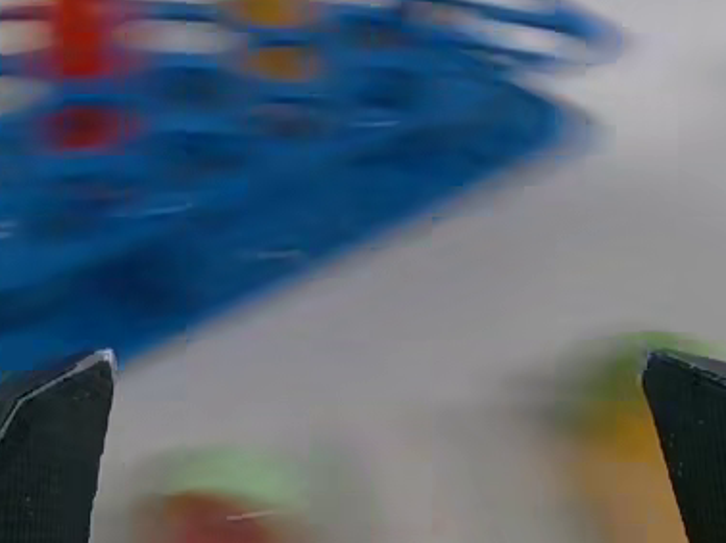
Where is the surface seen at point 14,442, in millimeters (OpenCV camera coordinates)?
(-33, 16, 68)

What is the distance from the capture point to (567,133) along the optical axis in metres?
0.32

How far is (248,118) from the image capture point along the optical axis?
0.23 metres

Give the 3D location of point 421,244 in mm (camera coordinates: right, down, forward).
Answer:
(20, -9, 259)

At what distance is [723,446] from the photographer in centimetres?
8.6

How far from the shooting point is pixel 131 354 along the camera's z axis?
20.3 cm

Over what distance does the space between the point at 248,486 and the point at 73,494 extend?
9.6 cm

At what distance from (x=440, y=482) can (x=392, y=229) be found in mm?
97

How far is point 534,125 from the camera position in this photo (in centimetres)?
31.0

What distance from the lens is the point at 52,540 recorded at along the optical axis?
0.08 m

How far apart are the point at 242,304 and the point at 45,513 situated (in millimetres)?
150

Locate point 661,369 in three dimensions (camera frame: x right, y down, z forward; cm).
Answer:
(3.9, 1.3, 10.1)

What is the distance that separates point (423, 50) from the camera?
11.23 inches

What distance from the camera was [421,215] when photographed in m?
0.26

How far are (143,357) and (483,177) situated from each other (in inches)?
5.58

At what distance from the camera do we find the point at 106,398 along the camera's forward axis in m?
0.10
